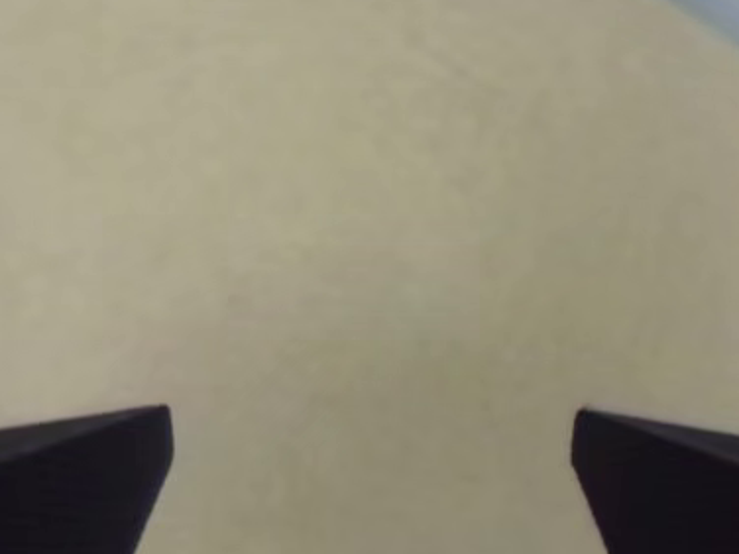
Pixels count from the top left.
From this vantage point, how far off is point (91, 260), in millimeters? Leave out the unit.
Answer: 252
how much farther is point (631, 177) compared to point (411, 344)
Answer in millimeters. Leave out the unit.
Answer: 58
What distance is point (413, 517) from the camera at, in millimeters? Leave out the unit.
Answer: 260
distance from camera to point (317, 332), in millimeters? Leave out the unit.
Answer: 271
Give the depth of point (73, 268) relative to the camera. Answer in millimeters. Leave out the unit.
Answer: 250
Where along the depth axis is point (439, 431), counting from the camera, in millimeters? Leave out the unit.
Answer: 273
